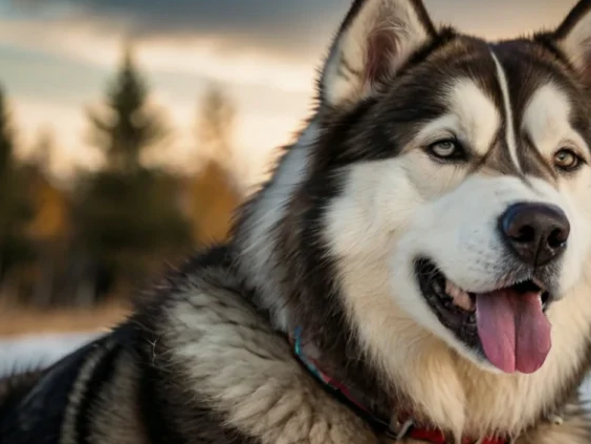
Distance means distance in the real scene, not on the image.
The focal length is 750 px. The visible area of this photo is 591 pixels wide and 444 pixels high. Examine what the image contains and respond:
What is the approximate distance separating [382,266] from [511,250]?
1.37 feet

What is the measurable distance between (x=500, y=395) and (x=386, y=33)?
1335 mm

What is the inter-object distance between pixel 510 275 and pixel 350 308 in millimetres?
525

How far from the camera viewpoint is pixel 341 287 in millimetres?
2392

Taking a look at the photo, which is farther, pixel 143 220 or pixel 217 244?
pixel 143 220

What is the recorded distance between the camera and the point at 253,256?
2.63 metres

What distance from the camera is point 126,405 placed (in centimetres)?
253

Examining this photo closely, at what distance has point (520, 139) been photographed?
2505mm

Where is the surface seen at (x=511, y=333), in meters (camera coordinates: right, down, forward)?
(0.67, 0.34, 2.27)

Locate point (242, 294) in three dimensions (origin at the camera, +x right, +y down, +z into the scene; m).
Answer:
(-0.18, 0.25, 2.65)

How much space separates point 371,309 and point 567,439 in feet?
3.14

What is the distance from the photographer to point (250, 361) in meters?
2.45

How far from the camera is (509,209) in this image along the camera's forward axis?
85.3 inches

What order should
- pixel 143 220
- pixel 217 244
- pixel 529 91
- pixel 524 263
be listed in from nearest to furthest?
pixel 524 263
pixel 529 91
pixel 217 244
pixel 143 220

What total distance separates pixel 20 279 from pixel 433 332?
29.3 meters

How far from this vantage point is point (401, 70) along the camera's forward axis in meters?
2.70

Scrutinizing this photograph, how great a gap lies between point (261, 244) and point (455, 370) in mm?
787

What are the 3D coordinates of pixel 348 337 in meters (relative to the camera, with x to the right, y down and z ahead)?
(0.17, 0.37, 2.38)

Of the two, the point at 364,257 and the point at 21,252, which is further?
the point at 21,252

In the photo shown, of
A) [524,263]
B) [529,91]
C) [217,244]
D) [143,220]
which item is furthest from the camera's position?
[143,220]

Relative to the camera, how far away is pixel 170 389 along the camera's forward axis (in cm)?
244

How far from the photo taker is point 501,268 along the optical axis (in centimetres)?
217
